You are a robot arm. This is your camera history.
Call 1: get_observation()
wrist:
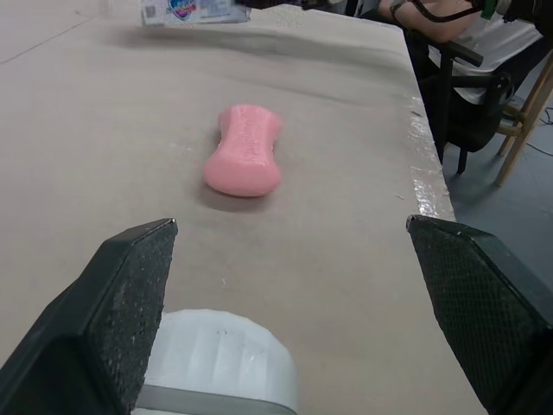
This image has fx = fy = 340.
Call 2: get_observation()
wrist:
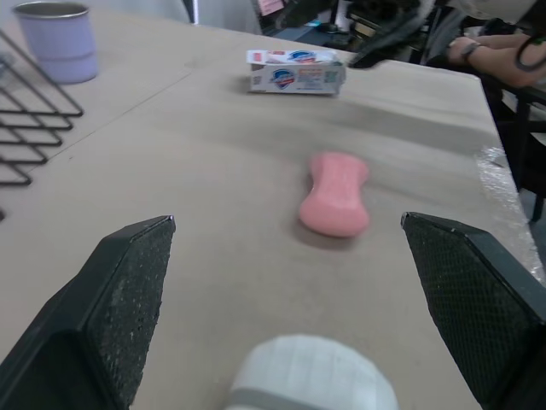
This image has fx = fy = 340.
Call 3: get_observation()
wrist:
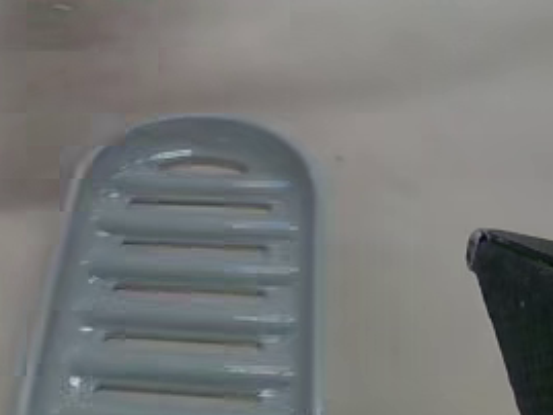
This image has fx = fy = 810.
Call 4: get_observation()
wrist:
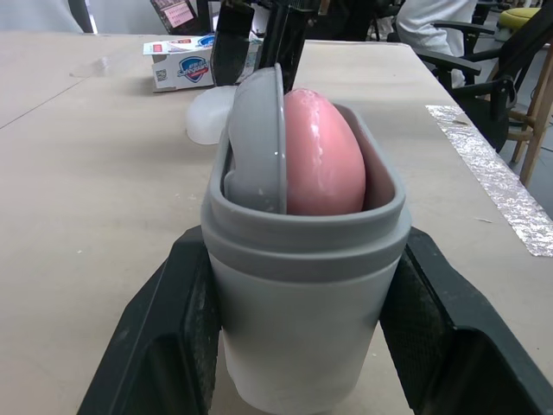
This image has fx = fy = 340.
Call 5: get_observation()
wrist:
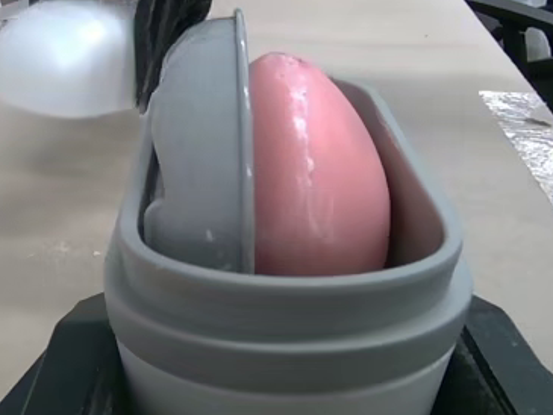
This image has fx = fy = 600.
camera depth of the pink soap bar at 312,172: 70 mm
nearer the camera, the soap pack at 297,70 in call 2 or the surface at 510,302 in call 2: The surface at 510,302 in call 2
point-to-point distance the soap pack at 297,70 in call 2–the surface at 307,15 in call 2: 164 mm
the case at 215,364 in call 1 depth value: 110 mm
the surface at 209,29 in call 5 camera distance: 80 mm
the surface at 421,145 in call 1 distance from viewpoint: 323 mm
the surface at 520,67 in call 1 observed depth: 935 mm
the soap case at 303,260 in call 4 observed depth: 58 mm
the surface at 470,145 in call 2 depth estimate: 388 mm
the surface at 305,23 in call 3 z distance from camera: 238 mm
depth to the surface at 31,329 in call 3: 172 mm
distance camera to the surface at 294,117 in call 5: 73 mm
